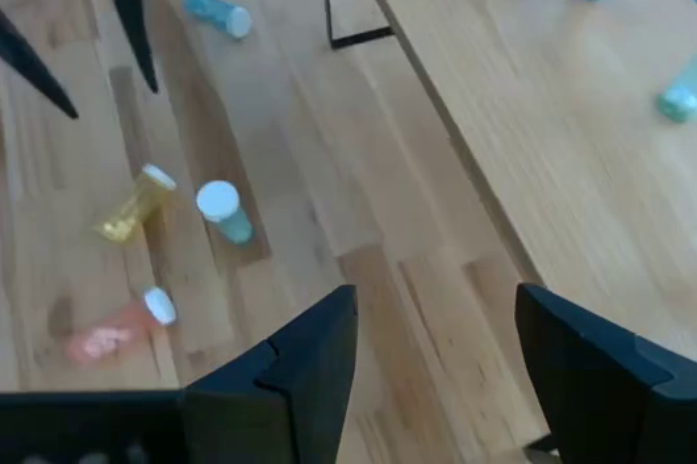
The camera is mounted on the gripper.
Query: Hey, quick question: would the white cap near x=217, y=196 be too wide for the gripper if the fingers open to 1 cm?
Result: Yes
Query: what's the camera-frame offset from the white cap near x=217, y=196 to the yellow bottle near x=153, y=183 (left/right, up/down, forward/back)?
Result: 6.9 cm left, 1.3 cm up and 4.3 cm forward
